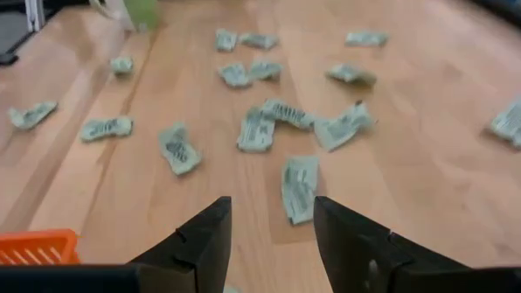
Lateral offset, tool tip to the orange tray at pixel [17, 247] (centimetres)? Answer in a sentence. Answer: I'd say 13.2 cm to the left.
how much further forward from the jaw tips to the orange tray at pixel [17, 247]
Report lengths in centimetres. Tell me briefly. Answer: 2.8 cm along the approach axis.
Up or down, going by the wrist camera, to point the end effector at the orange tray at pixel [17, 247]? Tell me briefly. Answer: Down, in its own frame.
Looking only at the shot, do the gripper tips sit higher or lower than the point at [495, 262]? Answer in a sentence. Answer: In the shot, the gripper tips appear higher than the point at [495, 262].
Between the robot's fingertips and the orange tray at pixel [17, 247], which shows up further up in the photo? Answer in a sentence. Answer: The robot's fingertips are further up in the photo.
